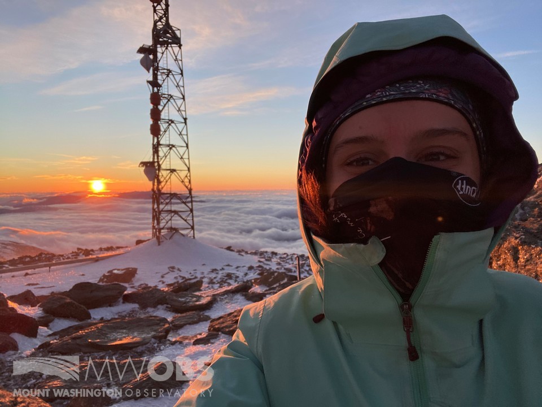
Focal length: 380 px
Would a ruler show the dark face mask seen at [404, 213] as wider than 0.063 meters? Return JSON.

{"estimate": true}

